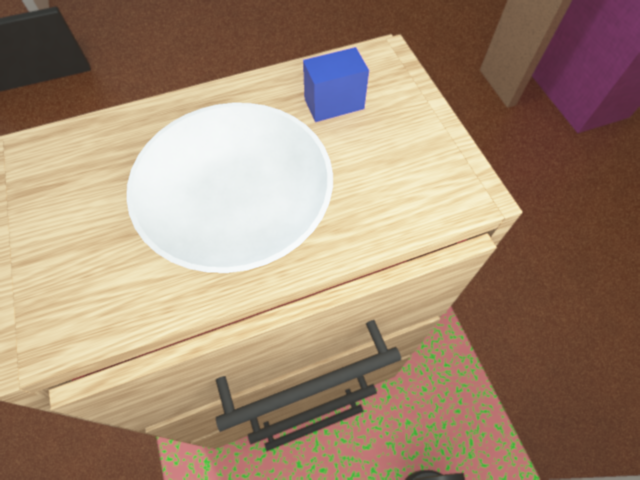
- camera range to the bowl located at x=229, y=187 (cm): 30
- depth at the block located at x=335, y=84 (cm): 31
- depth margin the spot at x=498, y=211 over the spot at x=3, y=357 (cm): 5
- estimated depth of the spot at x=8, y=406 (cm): 130
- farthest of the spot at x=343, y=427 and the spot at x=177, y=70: spot at x=177, y=70
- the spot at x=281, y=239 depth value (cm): 27
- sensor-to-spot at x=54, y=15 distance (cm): 169
